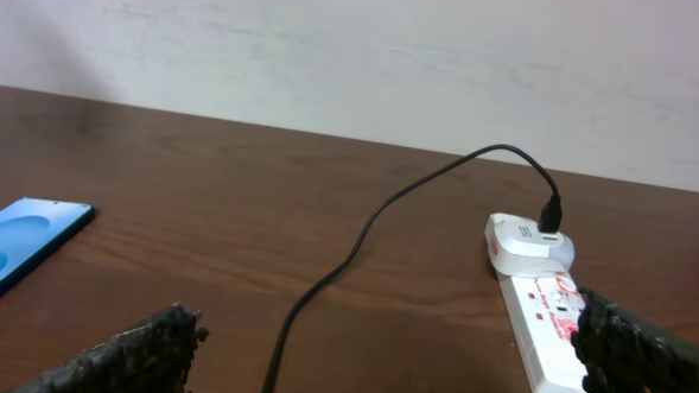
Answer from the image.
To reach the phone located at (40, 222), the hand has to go left.
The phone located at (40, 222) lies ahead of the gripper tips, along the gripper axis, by 23 centimeters.
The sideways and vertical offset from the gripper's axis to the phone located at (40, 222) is 31 centimeters to the left and 9 centimeters down.
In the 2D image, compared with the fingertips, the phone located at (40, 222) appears higher.
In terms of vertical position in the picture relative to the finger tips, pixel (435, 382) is further down.
